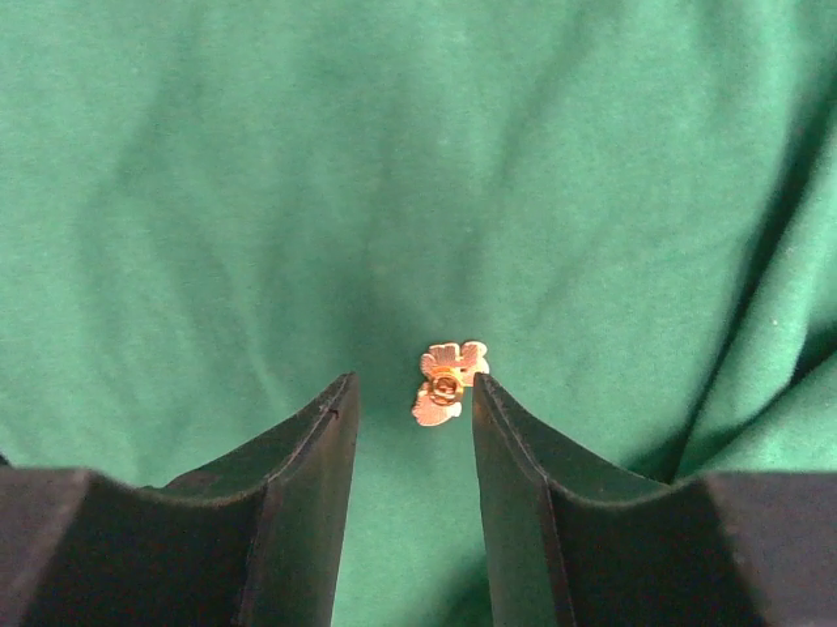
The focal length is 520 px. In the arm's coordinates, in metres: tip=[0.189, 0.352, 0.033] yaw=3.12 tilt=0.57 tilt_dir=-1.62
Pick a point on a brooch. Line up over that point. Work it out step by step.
Brooch: pixel (451, 365)
Going straight down, the gripper lands at: (414, 366)
Error right in the image ~ 0.012 m
Error up in the image ~ 0.001 m
Image right, in the arm's axes = (cos(yaw), sin(yaw)) = (cos(3.12), sin(3.12)) = (-1.000, 0.022)
Image up, in the arm's axes = (-sin(yaw), cos(yaw)) = (-0.022, -1.000)
Move = error right * image right + error up * image up = 0.012 * (-1.000, 0.022) + 0.001 * (-0.022, -1.000) = (-0.012, -0.001) m
Target = tip + move = (0.189, 0.352) + (-0.012, -0.001) = (0.177, 0.351) m
Length of the move = sqrt((-0.012)**2 + (-0.001)**2) = 0.012 m
Lined up to begin with (within 0.02 m)? 0.012 < 0.02, so yes
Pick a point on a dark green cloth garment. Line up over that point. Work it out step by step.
Dark green cloth garment: pixel (266, 199)
Going straight down, the gripper lands at: (414, 366)
Error right in the image ~ -0.041 m
Error up in the image ~ 0.052 m
Image right, in the arm's axes = (cos(yaw), sin(yaw)) = (cos(3.12), sin(3.12)) = (-1.000, 0.022)
Image up, in the arm's axes = (-sin(yaw), cos(yaw)) = (-0.022, -1.000)
Move = error right * image right + error up * image up = -0.041 * (-1.000, 0.022) + 0.052 * (-0.022, -1.000) = (0.040, -0.053) m
Target = tip + move = (0.189, 0.352) + (0.040, -0.053) = (0.229, 0.299) m
Length of the move = sqrt(0.040**2 + (-0.053)**2) = 0.066 m
Lined up to begin with (within 0.02 m)? 0.066 >= 0.02, so no
